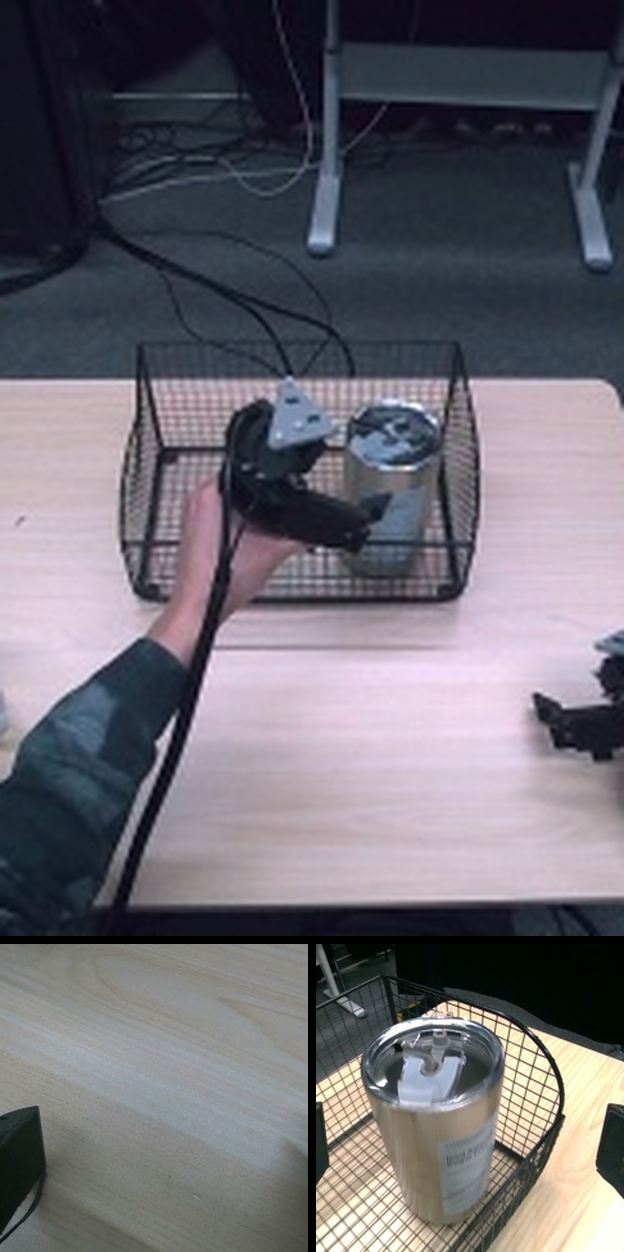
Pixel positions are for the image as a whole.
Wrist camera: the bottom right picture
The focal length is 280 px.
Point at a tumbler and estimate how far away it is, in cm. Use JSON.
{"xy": [437, 1123], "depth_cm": 14.9}
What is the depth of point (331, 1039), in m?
1.58
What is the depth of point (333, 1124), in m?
0.36
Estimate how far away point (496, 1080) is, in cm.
15.5
